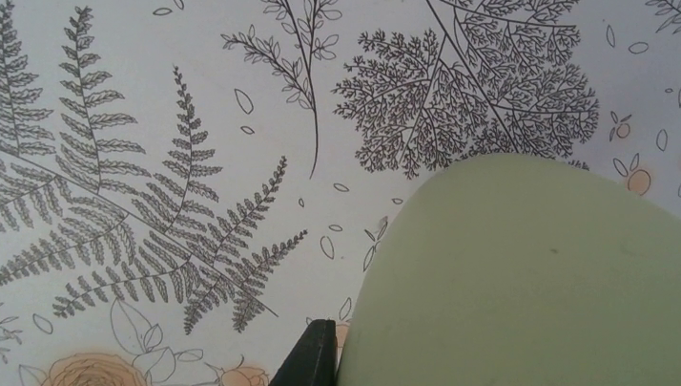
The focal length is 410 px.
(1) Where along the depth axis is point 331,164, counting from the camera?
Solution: 5.6 in
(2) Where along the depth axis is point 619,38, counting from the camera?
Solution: 5.5 in
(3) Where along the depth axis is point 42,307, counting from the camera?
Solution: 5.8 in
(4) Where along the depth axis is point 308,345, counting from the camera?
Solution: 3.0 in
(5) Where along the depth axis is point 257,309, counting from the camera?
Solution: 6.2 in
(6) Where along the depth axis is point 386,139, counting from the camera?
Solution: 5.6 in
